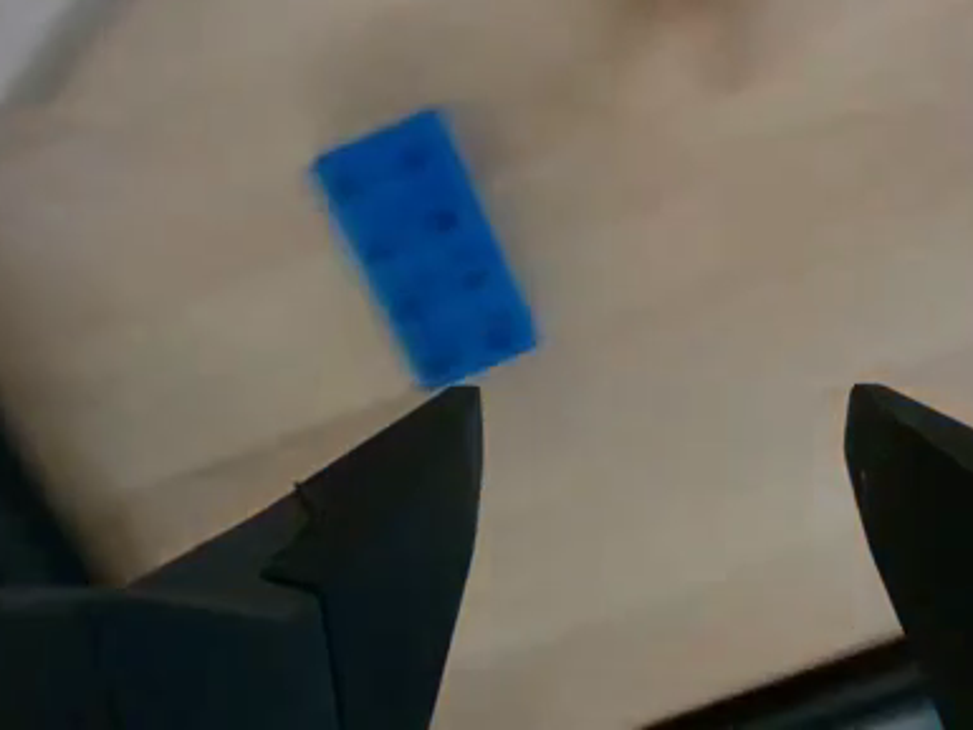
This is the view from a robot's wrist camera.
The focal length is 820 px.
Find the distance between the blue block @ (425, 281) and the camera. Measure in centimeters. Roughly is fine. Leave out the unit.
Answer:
21
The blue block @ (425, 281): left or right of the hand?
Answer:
left
